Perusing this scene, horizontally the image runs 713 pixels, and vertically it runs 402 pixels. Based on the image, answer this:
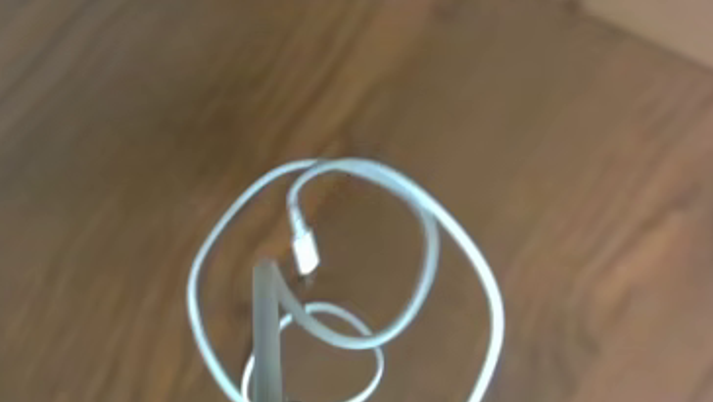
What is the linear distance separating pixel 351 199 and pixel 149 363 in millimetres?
165

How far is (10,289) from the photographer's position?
1.300 feet

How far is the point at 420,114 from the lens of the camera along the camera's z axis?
0.432m

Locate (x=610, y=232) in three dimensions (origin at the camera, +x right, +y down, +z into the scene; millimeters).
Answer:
(146, 19, 403)

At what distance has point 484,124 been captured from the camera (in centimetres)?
42.9

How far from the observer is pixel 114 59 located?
0.455 metres

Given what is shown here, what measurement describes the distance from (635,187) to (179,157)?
286 millimetres

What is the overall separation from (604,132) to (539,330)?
132 mm

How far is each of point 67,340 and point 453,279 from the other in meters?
0.247

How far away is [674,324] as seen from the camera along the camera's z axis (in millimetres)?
384

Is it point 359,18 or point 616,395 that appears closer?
point 616,395

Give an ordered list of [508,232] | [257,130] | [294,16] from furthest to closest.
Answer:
[294,16], [257,130], [508,232]

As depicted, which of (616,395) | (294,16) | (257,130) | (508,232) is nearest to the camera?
(616,395)

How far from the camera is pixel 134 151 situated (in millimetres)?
429

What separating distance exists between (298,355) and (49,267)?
18.0cm

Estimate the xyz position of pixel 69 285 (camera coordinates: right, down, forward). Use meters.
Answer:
(-0.190, 0.056, 0.397)

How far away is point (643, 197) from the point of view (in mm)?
410

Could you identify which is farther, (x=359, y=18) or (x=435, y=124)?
(x=359, y=18)

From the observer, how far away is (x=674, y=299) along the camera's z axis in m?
0.389

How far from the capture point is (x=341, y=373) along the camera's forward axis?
0.376 meters

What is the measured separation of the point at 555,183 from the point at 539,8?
12.4 centimetres

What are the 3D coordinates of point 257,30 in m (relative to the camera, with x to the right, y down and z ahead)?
(-0.072, -0.122, 0.459)
